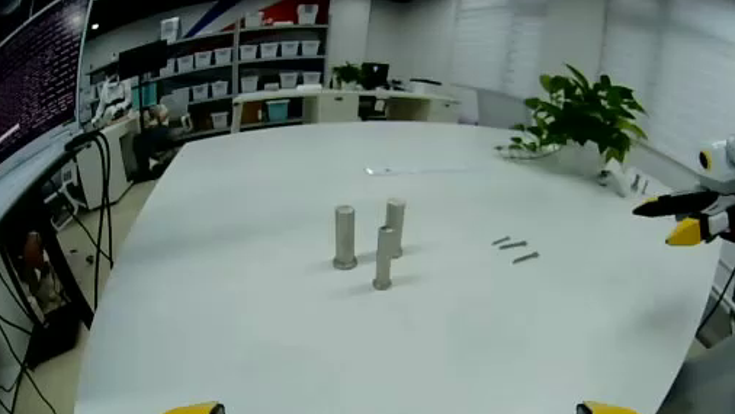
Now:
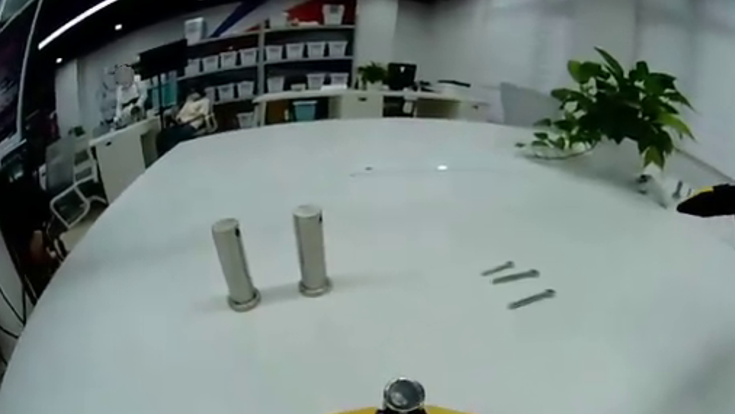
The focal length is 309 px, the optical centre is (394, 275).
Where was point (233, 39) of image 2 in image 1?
[208, 39]
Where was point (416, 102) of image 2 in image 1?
[387, 100]
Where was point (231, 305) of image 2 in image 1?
[336, 266]
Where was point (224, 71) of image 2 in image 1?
[199, 71]
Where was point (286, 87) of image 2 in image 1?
[260, 87]
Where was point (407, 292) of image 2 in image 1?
[450, 254]
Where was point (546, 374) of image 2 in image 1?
[541, 297]
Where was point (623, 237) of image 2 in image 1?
[585, 221]
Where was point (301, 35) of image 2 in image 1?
[275, 34]
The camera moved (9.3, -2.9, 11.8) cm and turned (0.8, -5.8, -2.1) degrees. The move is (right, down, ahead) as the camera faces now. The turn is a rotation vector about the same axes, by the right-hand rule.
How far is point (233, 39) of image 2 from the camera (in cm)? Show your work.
Same point in image 1: (208, 39)
Lens distortion: too large to triangulate
Depth by eye ≈ 327.6 cm
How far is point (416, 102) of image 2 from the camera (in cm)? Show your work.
Same point in image 1: (387, 100)
Lens distortion: too large to triangulate
Depth by eye ≈ 357.5 cm
